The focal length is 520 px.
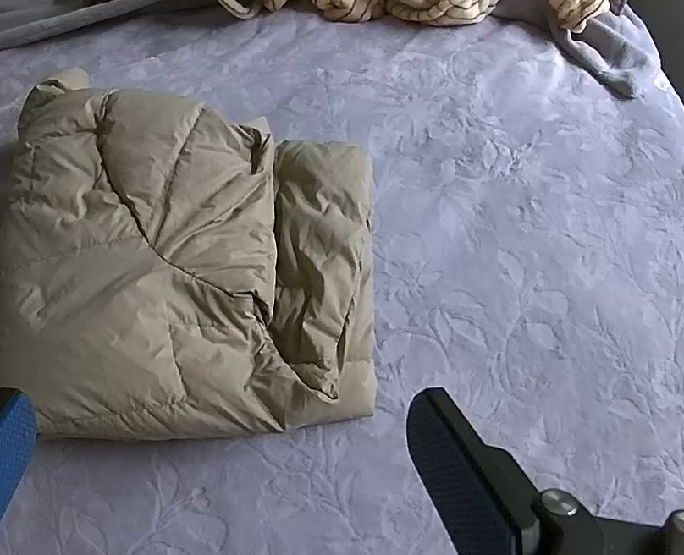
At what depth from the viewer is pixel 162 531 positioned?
12.68 inches

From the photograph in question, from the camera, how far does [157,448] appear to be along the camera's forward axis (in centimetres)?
35.7

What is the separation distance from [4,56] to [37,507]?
66.5 cm

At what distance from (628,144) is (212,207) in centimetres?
47.3

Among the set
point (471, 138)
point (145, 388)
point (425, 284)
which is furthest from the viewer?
point (471, 138)

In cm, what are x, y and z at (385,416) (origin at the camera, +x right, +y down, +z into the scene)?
(3.5, 10.3, 38.0)

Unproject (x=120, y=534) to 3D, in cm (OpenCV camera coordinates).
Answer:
(-14.9, 19.0, 31.8)

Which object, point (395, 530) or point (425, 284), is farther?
point (425, 284)

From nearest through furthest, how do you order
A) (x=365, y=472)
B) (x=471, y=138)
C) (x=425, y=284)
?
(x=365, y=472), (x=425, y=284), (x=471, y=138)

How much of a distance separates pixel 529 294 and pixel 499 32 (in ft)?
1.273

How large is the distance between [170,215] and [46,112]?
0.185 m

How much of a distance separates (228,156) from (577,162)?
36.8 cm

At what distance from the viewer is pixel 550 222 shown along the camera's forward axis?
47.1 centimetres

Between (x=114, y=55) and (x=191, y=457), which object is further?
(x=114, y=55)

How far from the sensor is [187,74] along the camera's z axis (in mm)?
584

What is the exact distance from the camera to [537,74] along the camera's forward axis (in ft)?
1.901

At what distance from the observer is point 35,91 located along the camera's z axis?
41.3cm

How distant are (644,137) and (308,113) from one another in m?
0.402

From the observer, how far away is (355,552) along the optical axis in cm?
32.0

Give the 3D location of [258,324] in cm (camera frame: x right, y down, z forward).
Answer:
(-5.4, 3.1, 33.6)

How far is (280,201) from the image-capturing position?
1.252ft

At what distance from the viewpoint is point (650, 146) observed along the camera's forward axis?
1.696 feet
